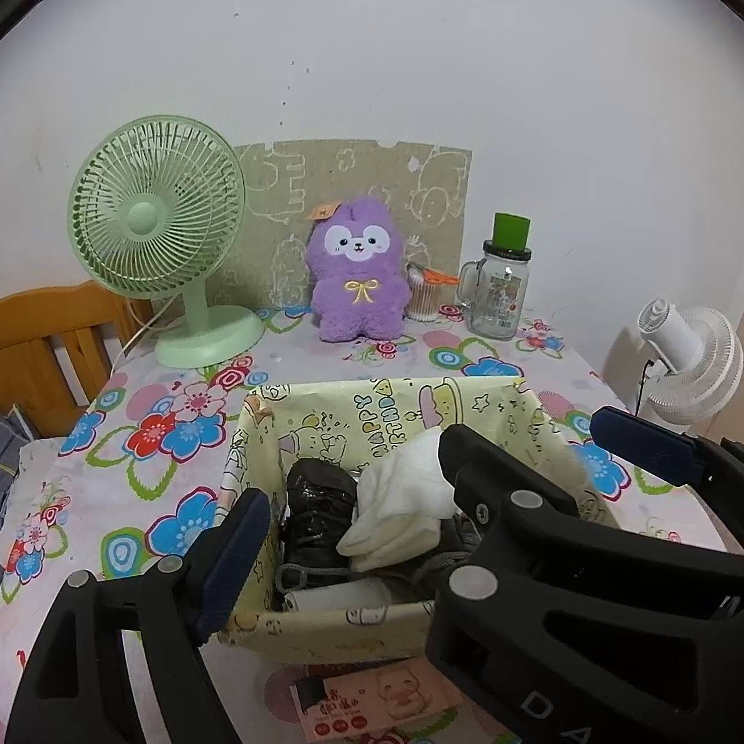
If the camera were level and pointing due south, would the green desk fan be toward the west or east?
east
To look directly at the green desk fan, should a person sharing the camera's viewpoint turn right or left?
left
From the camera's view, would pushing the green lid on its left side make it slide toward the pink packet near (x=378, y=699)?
no
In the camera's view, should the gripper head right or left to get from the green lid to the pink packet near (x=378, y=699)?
left
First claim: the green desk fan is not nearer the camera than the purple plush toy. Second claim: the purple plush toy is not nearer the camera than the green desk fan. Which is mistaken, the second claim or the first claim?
the first claim
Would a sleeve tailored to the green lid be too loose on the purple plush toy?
no
